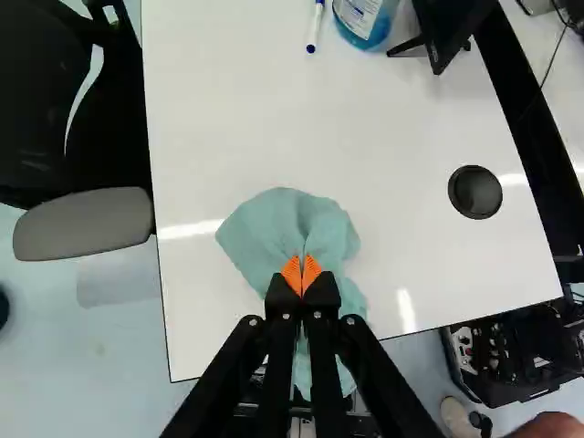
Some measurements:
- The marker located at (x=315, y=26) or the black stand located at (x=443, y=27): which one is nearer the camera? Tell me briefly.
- The black stand is closer.
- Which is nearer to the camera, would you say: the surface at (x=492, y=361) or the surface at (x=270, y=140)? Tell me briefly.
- The surface at (x=270, y=140) is closer.
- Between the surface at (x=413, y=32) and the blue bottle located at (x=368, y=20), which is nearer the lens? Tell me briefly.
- The blue bottle located at (x=368, y=20) is closest.
